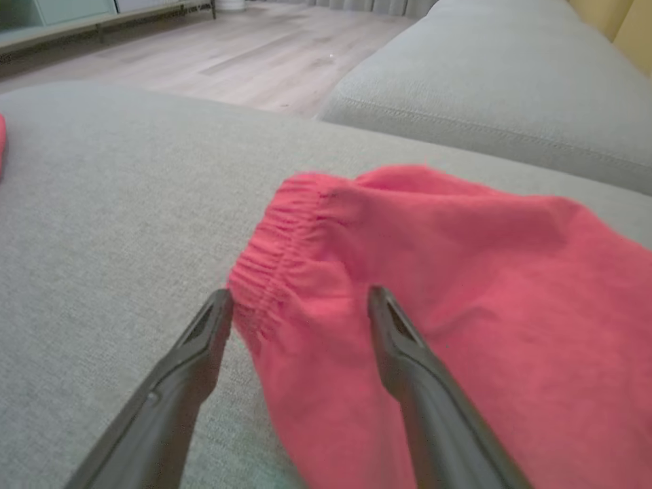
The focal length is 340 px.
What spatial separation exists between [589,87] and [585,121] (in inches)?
5.18

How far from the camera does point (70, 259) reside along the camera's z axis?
0.552ft

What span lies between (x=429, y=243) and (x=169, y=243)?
13.9cm

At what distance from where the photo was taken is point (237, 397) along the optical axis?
0.123 metres

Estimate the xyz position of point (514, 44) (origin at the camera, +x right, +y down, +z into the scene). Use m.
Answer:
(0.366, -0.390, 0.705)

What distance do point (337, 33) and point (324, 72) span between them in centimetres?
93.8

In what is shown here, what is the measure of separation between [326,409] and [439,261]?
0.059 metres

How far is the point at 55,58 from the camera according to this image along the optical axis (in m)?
1.750

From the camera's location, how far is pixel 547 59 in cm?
64.2

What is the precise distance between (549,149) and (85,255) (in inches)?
20.50

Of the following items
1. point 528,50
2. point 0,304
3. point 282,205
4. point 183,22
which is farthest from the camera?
point 183,22

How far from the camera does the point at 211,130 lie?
301mm

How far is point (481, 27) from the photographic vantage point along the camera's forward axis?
83.1cm

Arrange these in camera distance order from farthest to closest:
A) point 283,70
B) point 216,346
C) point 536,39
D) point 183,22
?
1. point 183,22
2. point 283,70
3. point 536,39
4. point 216,346

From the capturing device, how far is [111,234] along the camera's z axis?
7.25 inches

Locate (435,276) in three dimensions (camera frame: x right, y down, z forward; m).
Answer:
(0.036, 0.011, 0.113)

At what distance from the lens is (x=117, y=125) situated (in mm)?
298

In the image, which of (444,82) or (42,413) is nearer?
(42,413)

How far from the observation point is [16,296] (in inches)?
5.88

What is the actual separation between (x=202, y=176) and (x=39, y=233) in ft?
0.346

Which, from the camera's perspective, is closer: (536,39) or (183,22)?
(536,39)

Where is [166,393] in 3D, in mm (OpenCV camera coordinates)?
(-33, 31, 65)

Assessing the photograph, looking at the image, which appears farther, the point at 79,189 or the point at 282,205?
the point at 79,189
